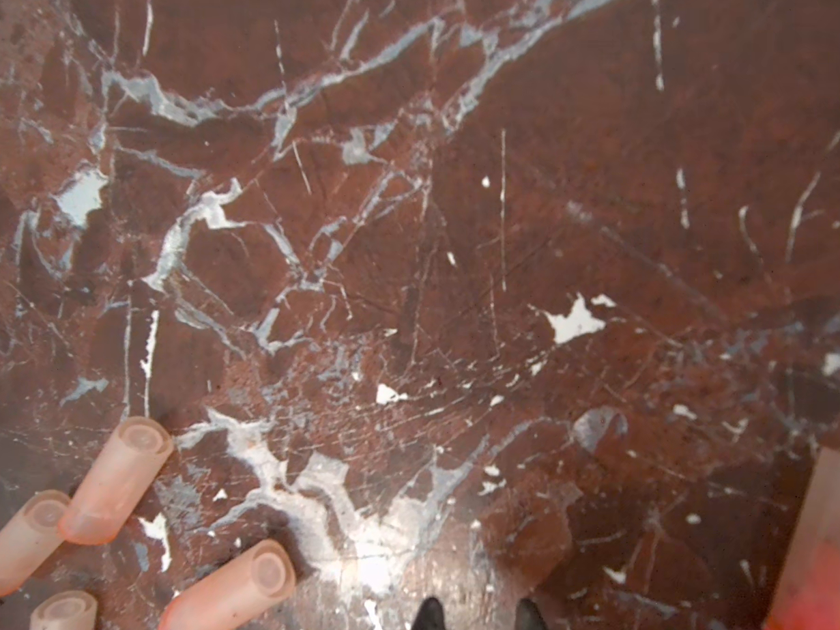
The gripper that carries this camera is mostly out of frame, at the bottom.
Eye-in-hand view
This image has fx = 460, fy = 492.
Q: From the camera, how far is the pinkish pen cap at (x=250, y=583) (m)?
A: 0.119
Q: Does the direction the gripper faces take it within 0.03 m of the pinkish pen cap at (x=250, y=583)?
A: No.
